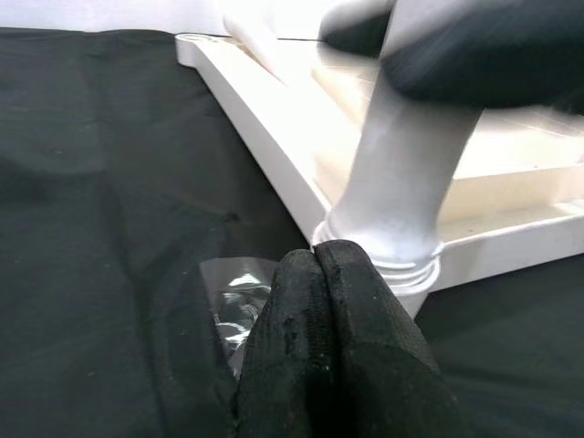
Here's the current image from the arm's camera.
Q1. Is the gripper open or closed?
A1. Closed

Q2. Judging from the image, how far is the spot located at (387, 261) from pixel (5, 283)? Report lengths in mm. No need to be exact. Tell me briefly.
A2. My estimate is 168 mm.

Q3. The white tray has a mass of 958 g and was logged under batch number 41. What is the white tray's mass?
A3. The white tray's mass is 958 g.

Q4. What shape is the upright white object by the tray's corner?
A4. Roughly cylindrical

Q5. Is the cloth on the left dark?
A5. Yes, it is.

